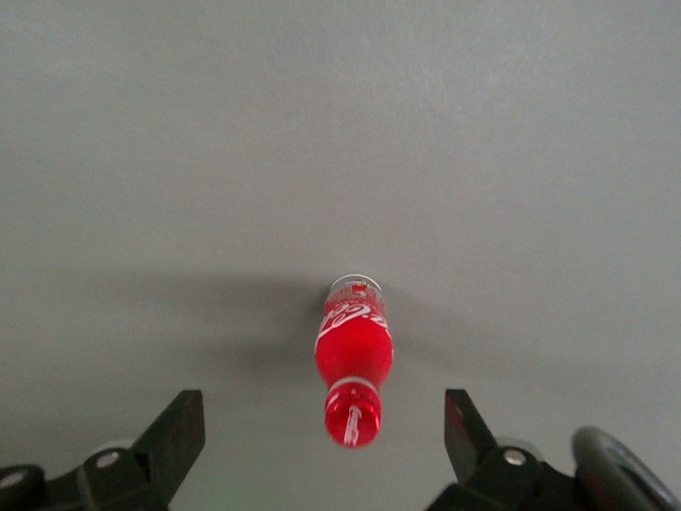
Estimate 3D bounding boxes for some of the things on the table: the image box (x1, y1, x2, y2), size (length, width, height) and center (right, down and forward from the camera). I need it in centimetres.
red Coca-Cola bottle: [315, 275, 393, 448], [4.4, 3.2, 18.4], [0.9, 4.9, 26.7] cm

